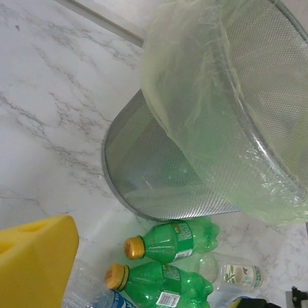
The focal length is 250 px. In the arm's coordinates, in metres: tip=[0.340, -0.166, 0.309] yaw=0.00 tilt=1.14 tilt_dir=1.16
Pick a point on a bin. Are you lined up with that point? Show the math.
Bin: at (160, 185)
Where the gripper would land if it went straight down: (29, 260)
Gap right in the image ~ 0.095 m
Gap up in the image ~ 0.085 m
Image right, in the arm's axes = (cos(yaw), sin(yaw)) = (cos(0.00), sin(0.00)) = (1.000, 0.000)
Image up, in the arm's axes = (-sin(yaw), cos(yaw)) = (0.000, 1.000)
Move = gap right * image right + gap up * image up = 0.095 * (1.000, 0.000) + 0.085 * (0.000, 1.000) = (0.095, 0.085) m
Goal = tip + move = (0.340, -0.166) + (0.095, 0.085) = (0.435, -0.081) m
Length of the move = sqrt(0.095**2 + 0.085**2) = 0.127 m
Lined up (within 0.02 m)? 0.127 >= 0.02, so no
